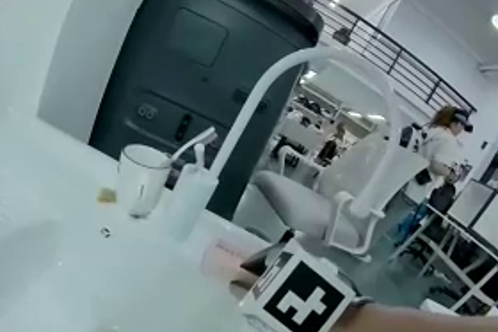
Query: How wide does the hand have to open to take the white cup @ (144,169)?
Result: 7.1 cm.
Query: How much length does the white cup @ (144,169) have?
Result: 10.8 cm.
